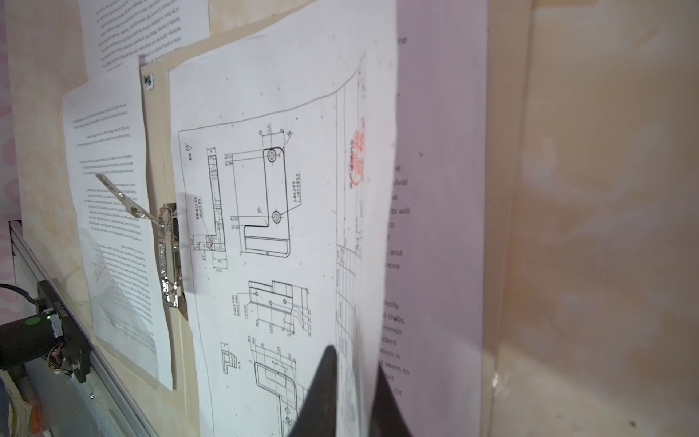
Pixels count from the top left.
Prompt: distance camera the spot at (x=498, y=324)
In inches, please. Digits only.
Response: 4.1

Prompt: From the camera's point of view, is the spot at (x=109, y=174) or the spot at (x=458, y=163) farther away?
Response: spot at (x=109, y=174)

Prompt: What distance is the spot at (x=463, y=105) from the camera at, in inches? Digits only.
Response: 3.9

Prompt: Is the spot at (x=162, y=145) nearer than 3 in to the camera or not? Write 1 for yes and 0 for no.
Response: 0

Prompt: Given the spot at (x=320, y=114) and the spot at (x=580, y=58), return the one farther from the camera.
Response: spot at (x=320, y=114)

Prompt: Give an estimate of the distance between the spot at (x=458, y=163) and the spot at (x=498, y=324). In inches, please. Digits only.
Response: 2.6

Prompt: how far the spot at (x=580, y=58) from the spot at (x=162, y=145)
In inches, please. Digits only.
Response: 10.4

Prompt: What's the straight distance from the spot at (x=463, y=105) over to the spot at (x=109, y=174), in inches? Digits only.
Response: 13.5

